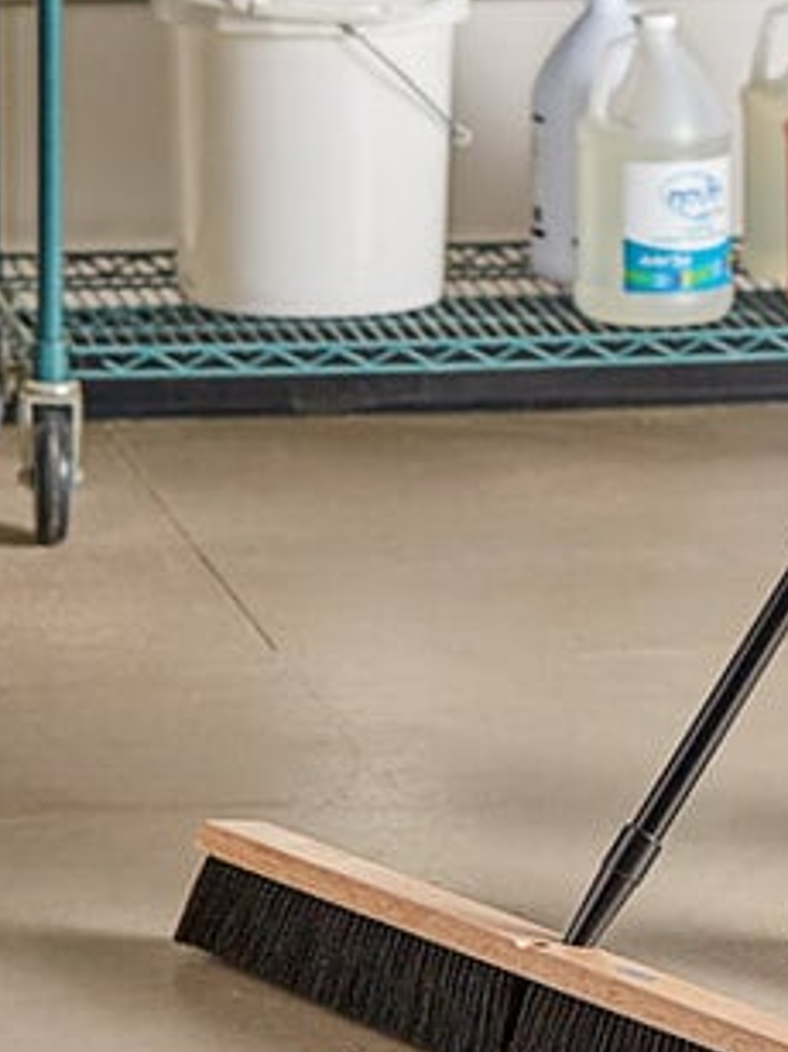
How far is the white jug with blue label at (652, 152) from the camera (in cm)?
671.7
